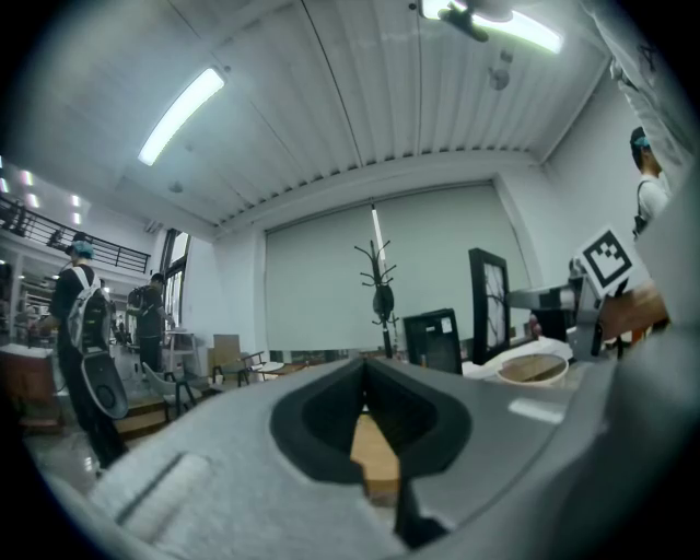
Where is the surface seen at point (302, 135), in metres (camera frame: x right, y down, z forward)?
(-0.516, -1.389, 1.302)

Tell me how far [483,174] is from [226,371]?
161.62 inches

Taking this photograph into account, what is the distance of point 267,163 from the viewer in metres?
1.53

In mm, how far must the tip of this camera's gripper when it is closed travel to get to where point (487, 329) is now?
172

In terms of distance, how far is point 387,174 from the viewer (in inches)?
67.60

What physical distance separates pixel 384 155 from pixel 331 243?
4.094 ft

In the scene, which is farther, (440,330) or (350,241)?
(350,241)

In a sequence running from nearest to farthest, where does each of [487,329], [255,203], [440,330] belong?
[487,329]
[440,330]
[255,203]

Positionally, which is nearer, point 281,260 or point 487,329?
point 487,329

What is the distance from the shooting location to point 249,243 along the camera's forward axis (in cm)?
217.8

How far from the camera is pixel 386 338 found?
47.78 inches

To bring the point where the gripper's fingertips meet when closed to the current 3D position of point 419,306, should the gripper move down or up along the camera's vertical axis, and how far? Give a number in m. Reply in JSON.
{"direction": "down", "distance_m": 0.278}

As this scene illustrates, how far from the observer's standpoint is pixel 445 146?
4.961 ft

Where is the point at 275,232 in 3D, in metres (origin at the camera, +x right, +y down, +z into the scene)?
(-1.210, -0.654, 2.331)

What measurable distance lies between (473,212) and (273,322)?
2883 mm

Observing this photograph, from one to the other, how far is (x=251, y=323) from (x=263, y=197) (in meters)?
1.74

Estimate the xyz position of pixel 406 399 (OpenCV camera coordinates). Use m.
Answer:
(0.025, 0.061, 0.068)

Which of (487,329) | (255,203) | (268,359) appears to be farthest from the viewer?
(255,203)

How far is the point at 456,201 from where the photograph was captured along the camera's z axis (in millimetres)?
1749

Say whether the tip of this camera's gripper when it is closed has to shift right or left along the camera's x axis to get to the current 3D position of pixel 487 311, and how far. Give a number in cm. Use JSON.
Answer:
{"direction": "right", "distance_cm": 16.2}

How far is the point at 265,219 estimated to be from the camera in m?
2.19

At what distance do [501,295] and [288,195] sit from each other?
7.956 ft

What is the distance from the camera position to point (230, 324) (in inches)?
78.75

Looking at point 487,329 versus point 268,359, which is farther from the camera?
point 268,359

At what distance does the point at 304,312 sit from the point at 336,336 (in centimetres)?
49.5

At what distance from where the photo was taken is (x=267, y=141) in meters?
1.27

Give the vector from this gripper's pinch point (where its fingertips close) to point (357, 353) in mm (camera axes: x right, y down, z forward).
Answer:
(20, 845, 1668)
